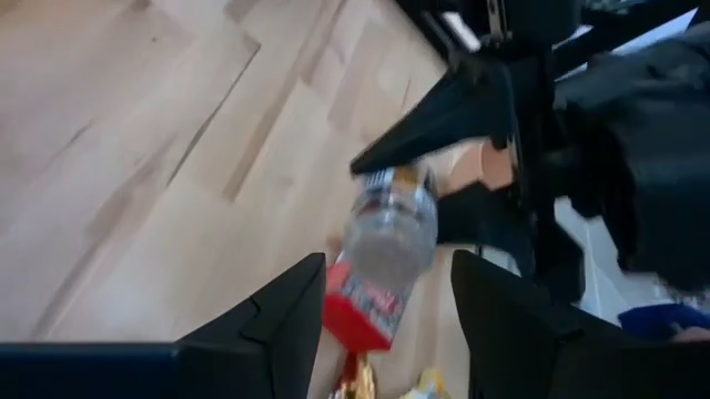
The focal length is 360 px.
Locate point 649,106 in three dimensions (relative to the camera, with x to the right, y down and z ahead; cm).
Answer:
(12.1, -4.0, 14.7)

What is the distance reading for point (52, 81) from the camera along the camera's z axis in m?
0.210

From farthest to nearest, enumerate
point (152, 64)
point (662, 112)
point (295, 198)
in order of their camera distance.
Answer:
point (295, 198), point (152, 64), point (662, 112)

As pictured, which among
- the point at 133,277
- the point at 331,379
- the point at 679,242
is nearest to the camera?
the point at 679,242

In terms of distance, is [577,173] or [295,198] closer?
[577,173]

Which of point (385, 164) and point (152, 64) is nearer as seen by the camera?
point (385, 164)

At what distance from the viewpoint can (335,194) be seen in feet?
1.120

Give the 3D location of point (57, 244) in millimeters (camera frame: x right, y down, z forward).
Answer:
(-160, 22, 189)

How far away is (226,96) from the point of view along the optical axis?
0.950 ft

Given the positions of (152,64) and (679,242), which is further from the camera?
(152,64)

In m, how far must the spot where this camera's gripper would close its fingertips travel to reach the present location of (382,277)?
0.043

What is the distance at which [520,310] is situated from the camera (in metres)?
0.069

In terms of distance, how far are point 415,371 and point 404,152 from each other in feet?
0.858

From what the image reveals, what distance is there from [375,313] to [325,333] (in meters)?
0.048

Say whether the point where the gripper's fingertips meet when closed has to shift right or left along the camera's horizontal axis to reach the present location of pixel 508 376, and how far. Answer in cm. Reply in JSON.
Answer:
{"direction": "right", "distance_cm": 2.2}

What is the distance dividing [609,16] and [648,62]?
18.58 inches

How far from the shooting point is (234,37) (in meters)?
0.313

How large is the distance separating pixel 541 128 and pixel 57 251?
0.251 m

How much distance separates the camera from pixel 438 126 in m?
0.157

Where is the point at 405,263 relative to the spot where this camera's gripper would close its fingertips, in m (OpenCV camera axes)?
(0.009, 0.005, 0.035)

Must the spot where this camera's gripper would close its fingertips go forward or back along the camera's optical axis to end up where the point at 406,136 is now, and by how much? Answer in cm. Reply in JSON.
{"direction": "forward", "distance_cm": 5.2}

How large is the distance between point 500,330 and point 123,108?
0.257 meters

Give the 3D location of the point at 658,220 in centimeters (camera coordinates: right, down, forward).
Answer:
(10.1, 0.6, 12.0)

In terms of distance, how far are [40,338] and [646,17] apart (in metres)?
0.726

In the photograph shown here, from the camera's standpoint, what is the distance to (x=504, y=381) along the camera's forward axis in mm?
77

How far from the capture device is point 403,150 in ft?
0.536

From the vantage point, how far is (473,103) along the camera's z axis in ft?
0.490
